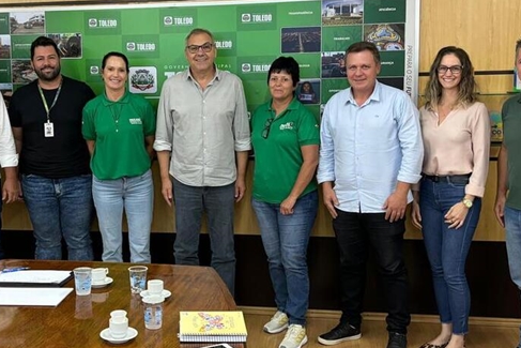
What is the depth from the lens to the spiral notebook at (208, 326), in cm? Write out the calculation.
Opposite edges: (178, 326), (246, 326)
Real size across the view ≈ 20.1 cm
Size in the image = 246 - 178 = 68 px
Focal length ≈ 600 px
Distance from the camera = focal length · real size / size in the image = 600 · 20.1 / 68 = 177.4 cm
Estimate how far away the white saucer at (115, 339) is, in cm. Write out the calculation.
Opposite edges: (99, 336), (138, 334)
Real size across the view ≈ 11.2 cm
Size in the image = √((138 - 99)² + (336 - 334)²) = 39 px
Distance from the camera = focal length · real size / size in the image = 600 · 11.2 / 39 = 172.3 cm
